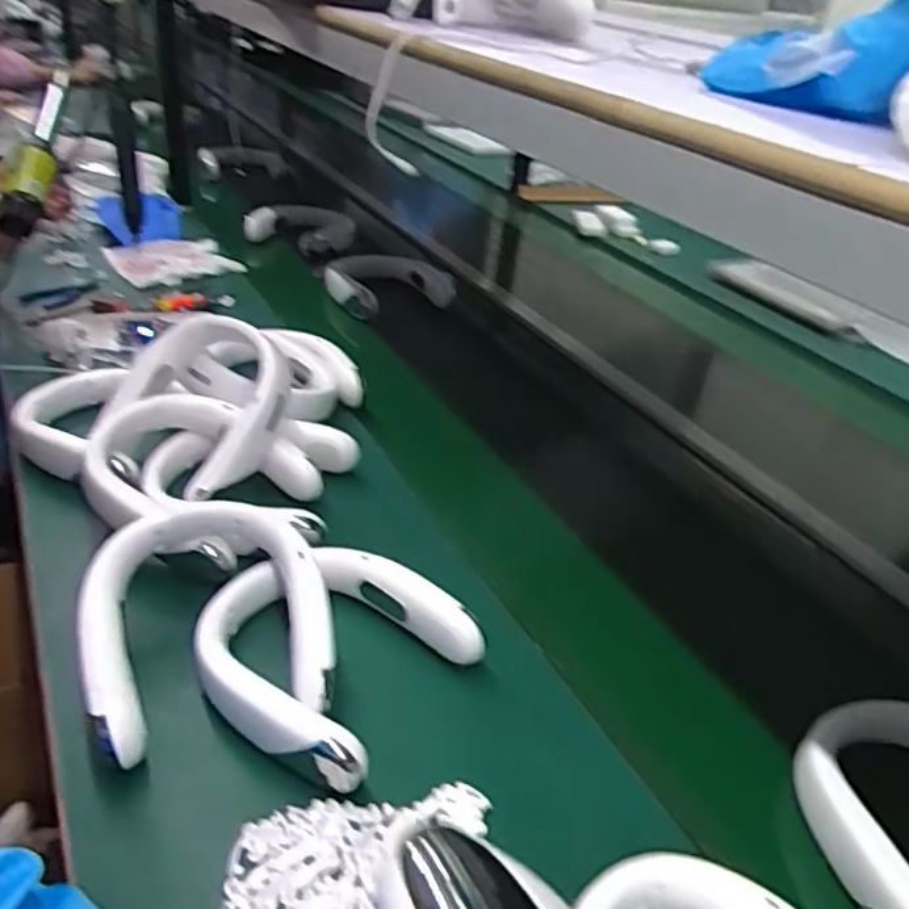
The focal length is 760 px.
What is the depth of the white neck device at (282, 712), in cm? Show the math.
Endpoints: (407, 567), (242, 737)
True size: about 19.4 cm
Size in pixels = sqrt((407 - 242)^2 + (737 - 567)^2) = 237 px
Depth = focal length * true size / size in pixels = 760 * 19.4 / 237 = 62.2 cm
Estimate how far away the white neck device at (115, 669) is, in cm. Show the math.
Endpoints: (136, 519), (136, 766)
True size: about 19.6 cm
Size in pixels = 766 - 519 = 247 px
Depth = focal length * true size / size in pixels = 760 * 19.6 / 247 = 60.3 cm
